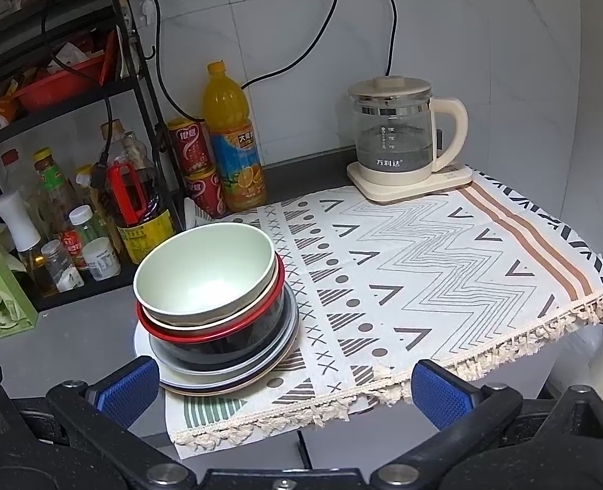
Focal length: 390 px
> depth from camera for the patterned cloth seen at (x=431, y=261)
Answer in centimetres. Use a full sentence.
The patterned cloth seen at (x=431, y=261) is at a depth of 53.2 centimeters.
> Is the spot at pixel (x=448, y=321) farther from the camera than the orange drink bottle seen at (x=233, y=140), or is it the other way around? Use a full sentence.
Seen from the camera, of the spot at pixel (x=448, y=321) and the orange drink bottle seen at (x=233, y=140) the further one is the orange drink bottle seen at (x=233, y=140).
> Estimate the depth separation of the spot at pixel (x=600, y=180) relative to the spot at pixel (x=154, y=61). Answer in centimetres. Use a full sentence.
Behind the spot at pixel (x=154, y=61), at a greater camera distance, sits the spot at pixel (x=600, y=180), by 32.0 centimeters.
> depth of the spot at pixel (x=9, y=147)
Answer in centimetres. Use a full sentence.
Seen from the camera, the spot at pixel (x=9, y=147) lies at a depth of 58.9 centimeters.
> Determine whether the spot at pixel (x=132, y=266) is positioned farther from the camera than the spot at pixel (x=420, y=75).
No
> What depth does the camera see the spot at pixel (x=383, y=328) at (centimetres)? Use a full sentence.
By my estimate, the spot at pixel (x=383, y=328) is 45.1 centimeters from the camera.
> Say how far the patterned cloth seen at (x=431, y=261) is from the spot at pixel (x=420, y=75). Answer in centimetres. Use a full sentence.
The direct distance between the patterned cloth seen at (x=431, y=261) and the spot at pixel (x=420, y=75) works out to 46.5 centimeters.
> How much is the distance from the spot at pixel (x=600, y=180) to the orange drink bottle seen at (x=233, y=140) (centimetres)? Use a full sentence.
The distance from the spot at pixel (x=600, y=180) to the orange drink bottle seen at (x=233, y=140) is 106.6 centimeters.
